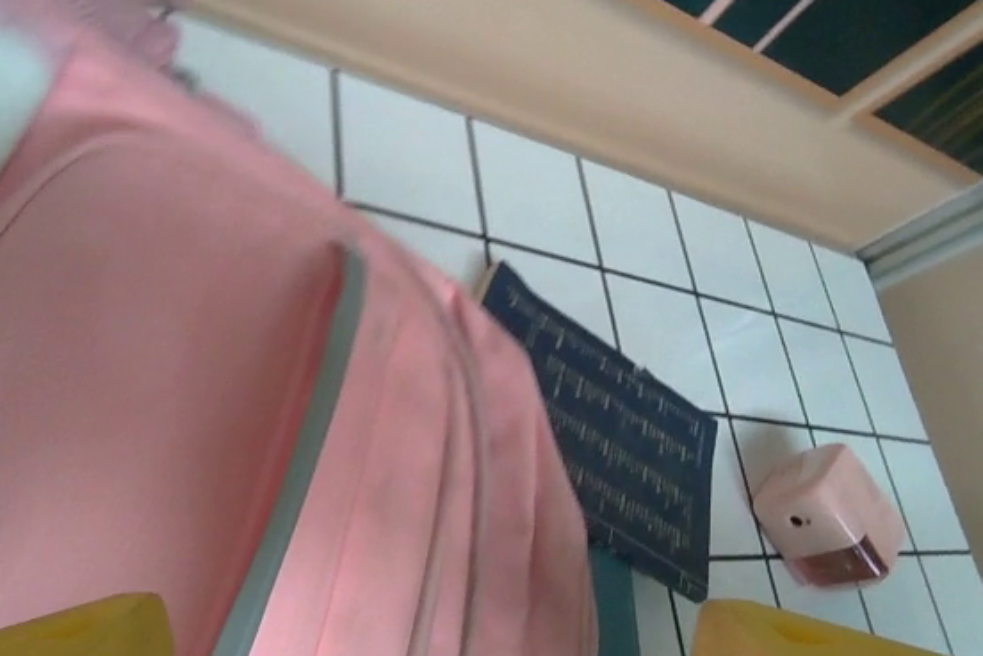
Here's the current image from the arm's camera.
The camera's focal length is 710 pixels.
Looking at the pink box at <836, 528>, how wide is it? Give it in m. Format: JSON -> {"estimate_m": 0.077}
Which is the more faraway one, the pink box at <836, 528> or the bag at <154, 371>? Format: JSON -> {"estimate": "pink box"}
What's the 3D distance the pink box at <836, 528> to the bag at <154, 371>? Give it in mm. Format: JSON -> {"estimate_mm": 422}
